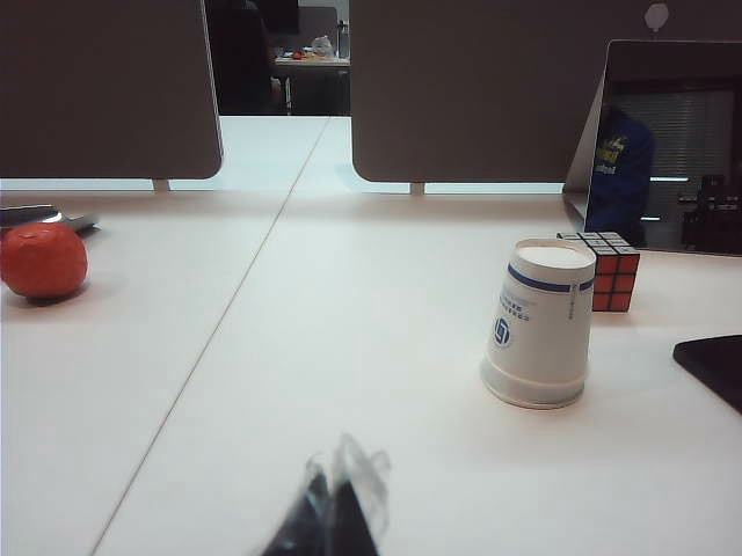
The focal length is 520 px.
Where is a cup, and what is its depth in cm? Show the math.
Pixel: (538, 322)
Edges: (526, 407), (560, 236)
Size in the image = √((560 − 526)² + (407 − 236)²) = 174 px
Real size ≈ 12.0 cm
Distance from the camera = focal length × real size / size in the image = 520 × 12.0 / 174 = 35.9 cm
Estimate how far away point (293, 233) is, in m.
0.661
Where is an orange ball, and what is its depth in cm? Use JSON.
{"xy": [43, 258], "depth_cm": 46.6}
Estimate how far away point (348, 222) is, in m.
0.693
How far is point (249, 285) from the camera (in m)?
0.529
